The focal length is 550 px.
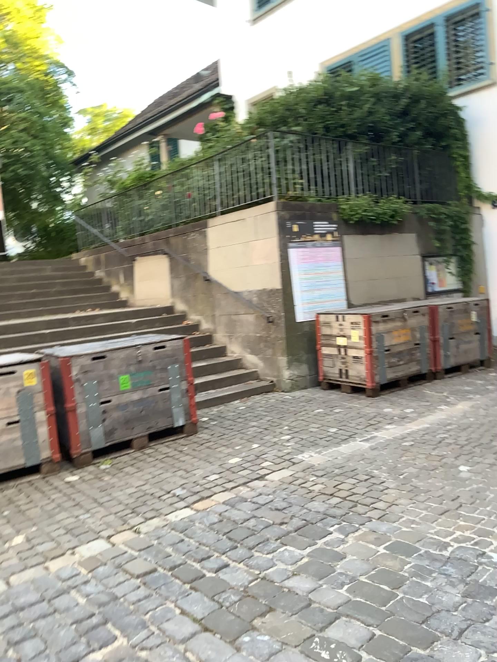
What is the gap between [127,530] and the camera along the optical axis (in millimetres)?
3334

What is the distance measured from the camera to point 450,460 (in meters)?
3.85

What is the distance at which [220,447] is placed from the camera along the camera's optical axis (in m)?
4.82

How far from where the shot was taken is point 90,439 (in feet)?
15.5

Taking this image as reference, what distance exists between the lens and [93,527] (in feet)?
11.3

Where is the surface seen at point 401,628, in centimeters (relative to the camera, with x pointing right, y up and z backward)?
(58, -114, -207)

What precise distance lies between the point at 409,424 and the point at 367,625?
2.96 metres

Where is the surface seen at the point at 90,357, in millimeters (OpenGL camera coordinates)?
(-1357, -287, -4770)

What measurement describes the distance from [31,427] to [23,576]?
1670 mm

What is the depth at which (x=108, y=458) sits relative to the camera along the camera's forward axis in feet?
15.7

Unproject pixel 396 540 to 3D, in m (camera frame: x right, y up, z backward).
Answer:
(0.75, -1.09, -2.76)

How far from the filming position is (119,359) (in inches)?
192

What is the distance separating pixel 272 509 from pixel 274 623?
118cm

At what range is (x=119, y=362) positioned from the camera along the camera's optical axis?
488 centimetres

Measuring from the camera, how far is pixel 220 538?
306cm

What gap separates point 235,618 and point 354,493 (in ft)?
4.62

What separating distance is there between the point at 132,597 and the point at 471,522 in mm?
1732
